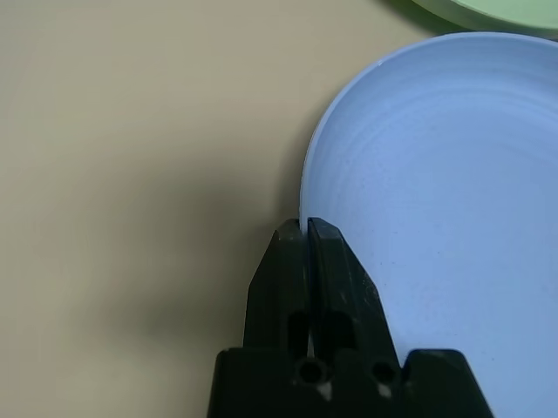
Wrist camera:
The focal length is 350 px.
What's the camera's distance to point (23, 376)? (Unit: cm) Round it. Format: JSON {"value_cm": 13}
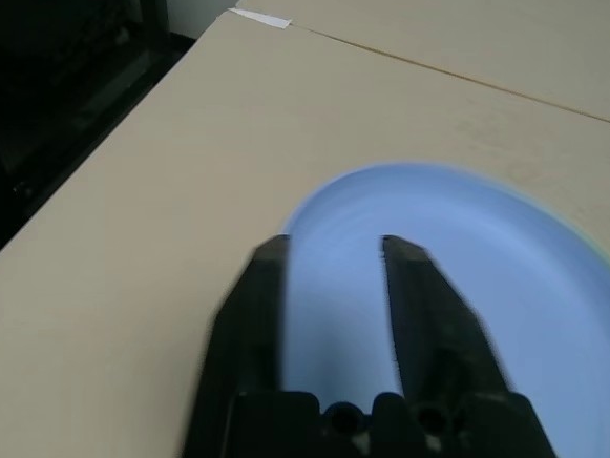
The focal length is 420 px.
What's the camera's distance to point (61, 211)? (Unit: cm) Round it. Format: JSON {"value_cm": 23}
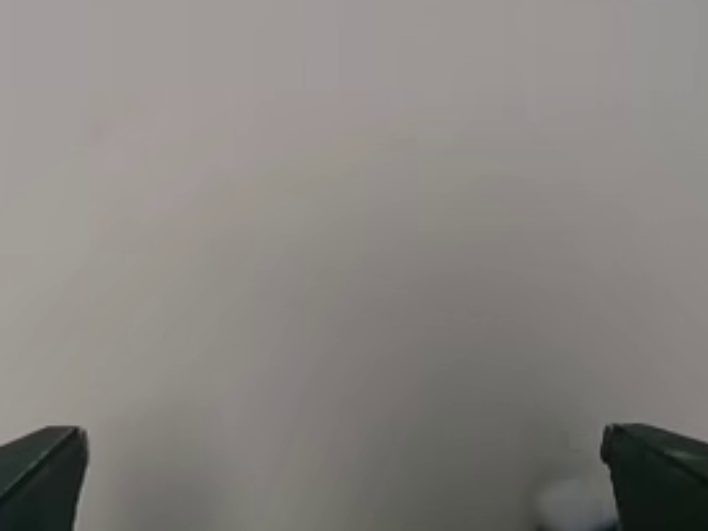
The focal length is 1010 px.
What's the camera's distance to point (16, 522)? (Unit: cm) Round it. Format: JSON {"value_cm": 9}
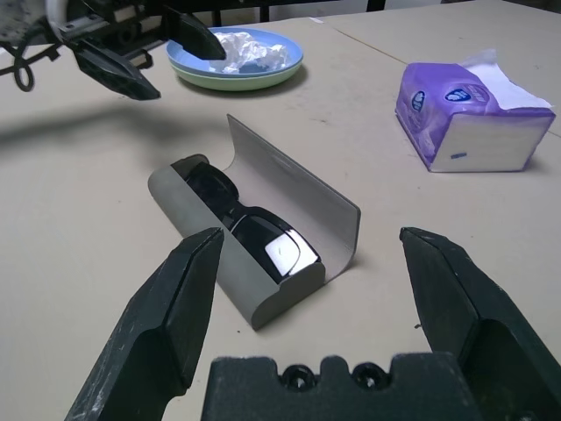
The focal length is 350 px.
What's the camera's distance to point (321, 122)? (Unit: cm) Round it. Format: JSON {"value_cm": 40}
